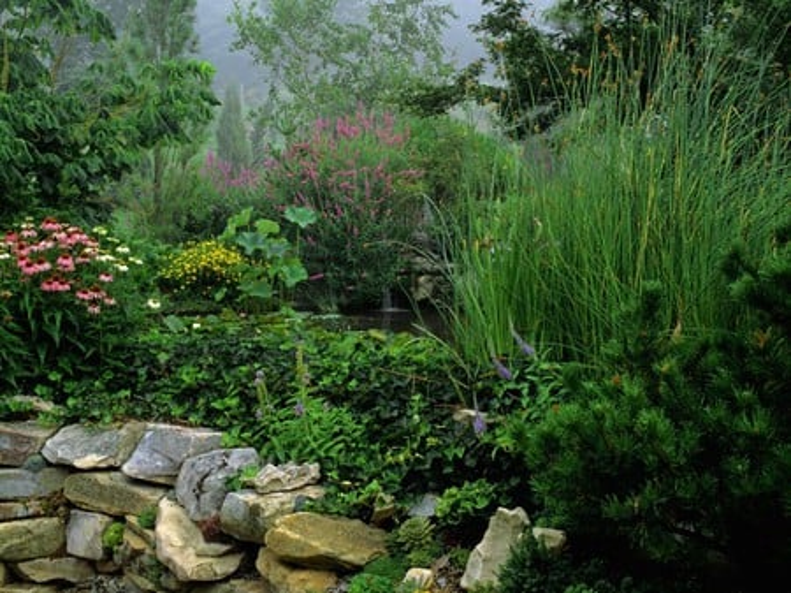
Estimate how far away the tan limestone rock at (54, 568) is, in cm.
446.9
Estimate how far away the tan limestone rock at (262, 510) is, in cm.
364.5
